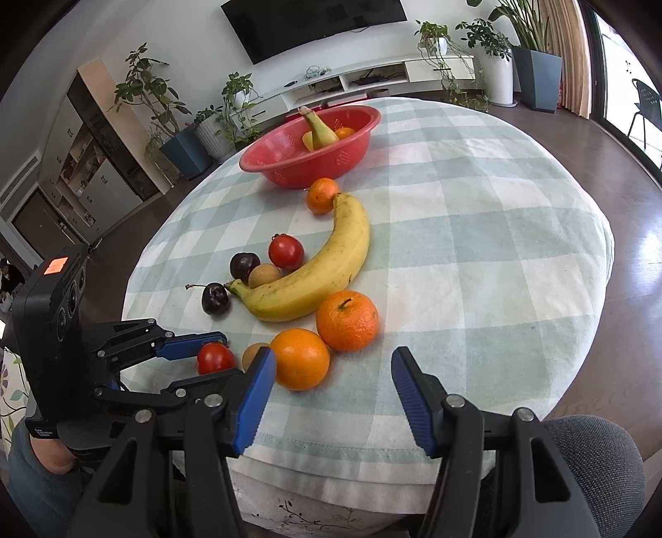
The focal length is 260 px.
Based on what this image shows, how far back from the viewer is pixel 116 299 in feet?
5.009

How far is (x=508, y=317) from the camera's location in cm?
13.4

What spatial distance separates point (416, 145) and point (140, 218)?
11.278 ft

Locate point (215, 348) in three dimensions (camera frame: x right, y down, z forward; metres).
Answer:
(-0.084, 0.044, 0.166)

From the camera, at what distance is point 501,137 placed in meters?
0.249

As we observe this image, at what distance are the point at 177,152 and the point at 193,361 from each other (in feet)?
8.648

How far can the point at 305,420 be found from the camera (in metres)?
0.140

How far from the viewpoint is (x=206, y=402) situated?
72mm

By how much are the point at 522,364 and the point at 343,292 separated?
122 mm

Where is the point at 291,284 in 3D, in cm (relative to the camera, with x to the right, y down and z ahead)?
(-2.8, -0.2, 17.4)

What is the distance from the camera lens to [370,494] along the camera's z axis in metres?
0.096

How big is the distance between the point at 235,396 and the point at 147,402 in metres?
0.088

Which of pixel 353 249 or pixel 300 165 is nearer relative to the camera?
pixel 353 249

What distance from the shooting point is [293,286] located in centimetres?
17.4

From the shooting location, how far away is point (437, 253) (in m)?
0.183

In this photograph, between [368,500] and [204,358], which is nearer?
[368,500]

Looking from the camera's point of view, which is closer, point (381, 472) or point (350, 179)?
point (381, 472)

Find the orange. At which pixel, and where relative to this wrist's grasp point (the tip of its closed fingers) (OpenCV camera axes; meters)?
(300, 359), offset (-0.018, 0.003, 0.006)
